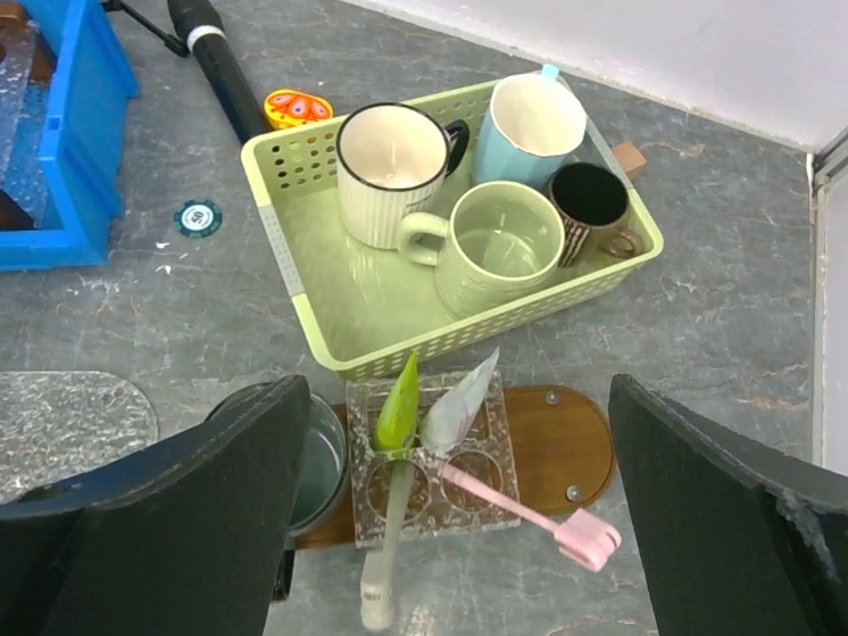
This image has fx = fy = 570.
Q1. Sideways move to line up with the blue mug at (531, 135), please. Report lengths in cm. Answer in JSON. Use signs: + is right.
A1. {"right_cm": 5.7}

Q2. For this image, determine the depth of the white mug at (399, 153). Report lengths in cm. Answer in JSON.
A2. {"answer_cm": 47.2}

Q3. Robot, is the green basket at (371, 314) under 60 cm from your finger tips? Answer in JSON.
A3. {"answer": true}

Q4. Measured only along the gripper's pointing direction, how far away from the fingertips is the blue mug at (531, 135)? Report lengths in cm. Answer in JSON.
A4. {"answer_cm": 33.4}

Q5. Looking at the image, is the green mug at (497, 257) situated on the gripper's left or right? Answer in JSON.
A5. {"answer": "right"}

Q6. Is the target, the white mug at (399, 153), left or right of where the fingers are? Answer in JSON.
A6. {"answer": "left"}

